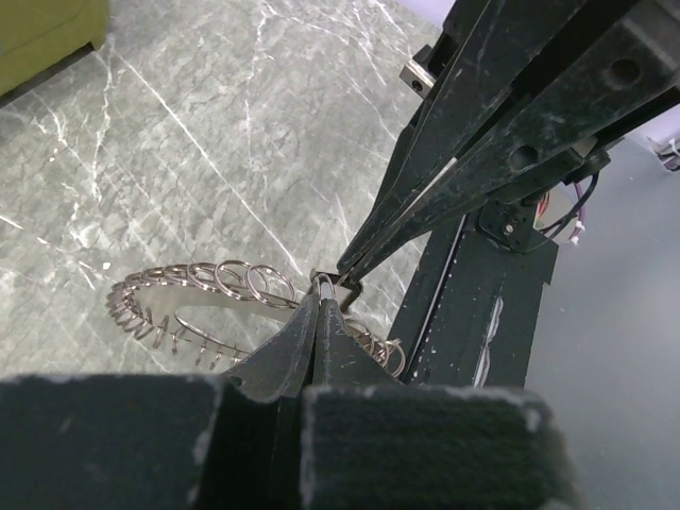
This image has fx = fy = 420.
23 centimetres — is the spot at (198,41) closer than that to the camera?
no
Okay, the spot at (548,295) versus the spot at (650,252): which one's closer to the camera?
the spot at (548,295)
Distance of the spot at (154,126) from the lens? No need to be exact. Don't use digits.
forty-three centimetres
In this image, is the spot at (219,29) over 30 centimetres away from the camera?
yes
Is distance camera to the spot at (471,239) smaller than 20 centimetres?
no
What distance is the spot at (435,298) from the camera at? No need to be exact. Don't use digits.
forty-five centimetres
